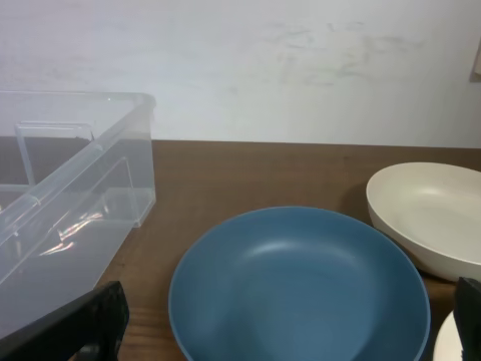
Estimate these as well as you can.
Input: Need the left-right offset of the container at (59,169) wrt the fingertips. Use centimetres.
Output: Left 16 centimetres
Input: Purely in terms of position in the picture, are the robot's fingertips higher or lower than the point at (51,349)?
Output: Higher
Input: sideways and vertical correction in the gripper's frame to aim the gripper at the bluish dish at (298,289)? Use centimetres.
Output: Right 1 centimetre; down 16 centimetres
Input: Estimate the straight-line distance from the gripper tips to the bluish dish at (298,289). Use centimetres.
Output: Around 23 centimetres
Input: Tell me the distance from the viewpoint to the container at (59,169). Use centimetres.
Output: Around 23 centimetres
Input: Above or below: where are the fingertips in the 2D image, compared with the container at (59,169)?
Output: Below
